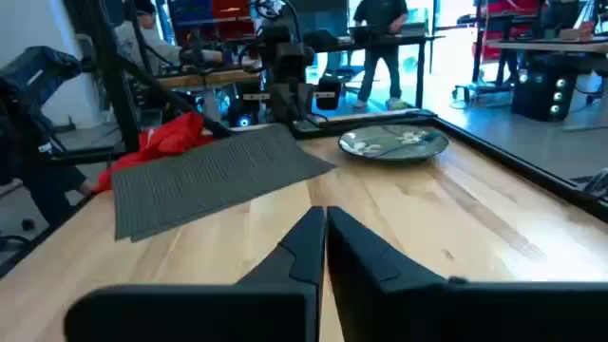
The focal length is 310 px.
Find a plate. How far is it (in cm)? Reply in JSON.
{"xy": [395, 142], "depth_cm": 66.0}
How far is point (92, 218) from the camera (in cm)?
48.9
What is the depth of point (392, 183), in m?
0.507
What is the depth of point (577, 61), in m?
2.950
